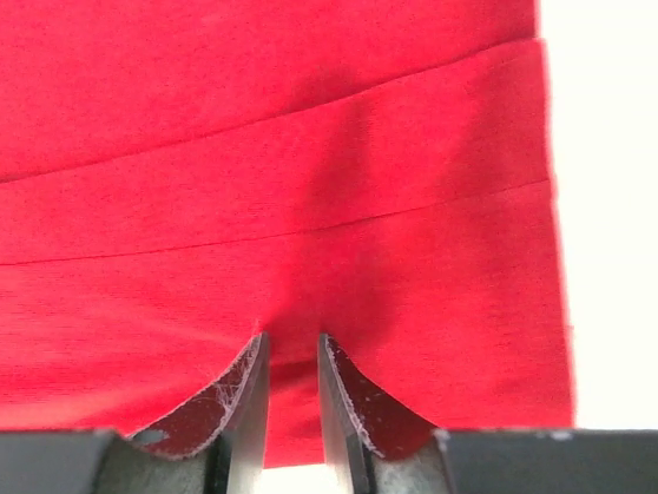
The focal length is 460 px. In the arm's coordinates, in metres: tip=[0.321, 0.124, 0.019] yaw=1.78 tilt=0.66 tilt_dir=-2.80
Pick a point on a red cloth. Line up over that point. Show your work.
Red cloth: at (163, 182)
Going straight down, the gripper lands at: (293, 344)
Error right in the picture ≈ -0.040 m
Error up in the picture ≈ 0.052 m
Picture right, in the arm's axes = (cos(yaw), sin(yaw)) = (cos(1.78), sin(1.78)) = (-0.208, 0.978)
Picture up, in the arm's axes = (-sin(yaw), cos(yaw)) = (-0.978, -0.208)
Move = error right · picture right + error up · picture up = -0.040 · (-0.208, 0.978) + 0.052 · (-0.978, -0.208) = (-0.043, -0.050) m
Target = tip + move = (0.321, 0.124) + (-0.043, -0.050) = (0.278, 0.074) m
Length of the move = √((-0.043)² + (-0.050)²) = 0.066 m
Lined up to begin with (within 0.02 m)? 0.066 ≥ 0.02, so no
